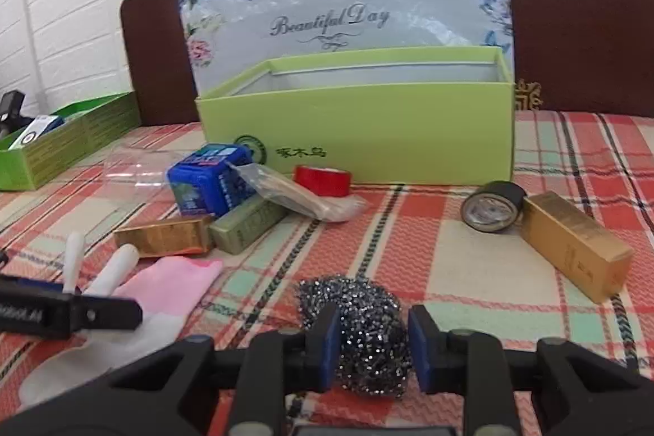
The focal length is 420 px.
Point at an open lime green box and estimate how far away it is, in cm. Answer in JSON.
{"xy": [371, 134], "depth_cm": 33.0}
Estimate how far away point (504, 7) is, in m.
0.45
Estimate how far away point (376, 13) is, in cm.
49.3
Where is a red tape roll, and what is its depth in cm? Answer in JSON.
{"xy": [323, 180], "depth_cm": 31.8}
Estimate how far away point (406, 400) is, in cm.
16.9
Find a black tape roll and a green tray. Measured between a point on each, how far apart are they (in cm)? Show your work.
Black tape roll: at (493, 207), depth ≈ 26.8 cm
Green tray: at (56, 140), depth ≈ 49.8 cm
Gap across the image ≈ 57.0 cm
Depth gap = 49.8 - 26.8 = 23.0 cm
Distance = √(gap across the image² + depth gap²) = √(57.0² + 23.0²) = 61.5 cm
